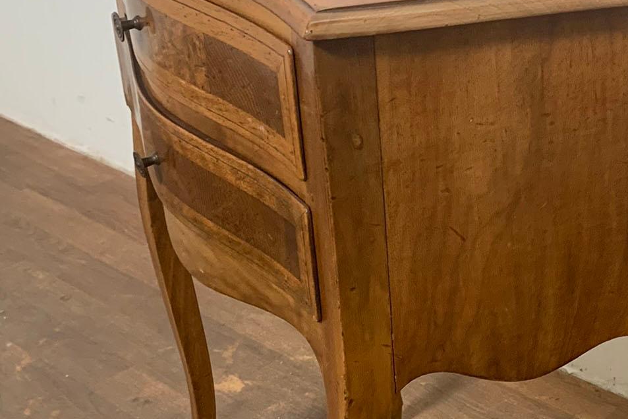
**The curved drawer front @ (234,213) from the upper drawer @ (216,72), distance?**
0.13 m

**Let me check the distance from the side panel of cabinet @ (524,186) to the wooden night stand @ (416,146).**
0.10 m

